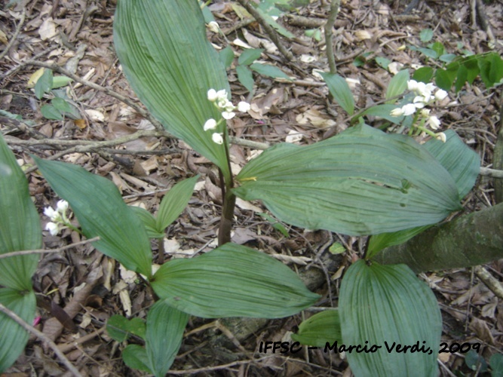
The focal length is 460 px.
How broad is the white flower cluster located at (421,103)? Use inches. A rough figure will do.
2in
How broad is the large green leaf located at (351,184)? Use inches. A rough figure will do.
3in
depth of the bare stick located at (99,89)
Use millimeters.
573mm
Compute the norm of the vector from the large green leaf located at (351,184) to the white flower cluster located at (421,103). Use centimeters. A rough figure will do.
10cm
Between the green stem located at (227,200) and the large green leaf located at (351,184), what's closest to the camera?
The large green leaf
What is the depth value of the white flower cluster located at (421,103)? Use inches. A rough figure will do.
16in
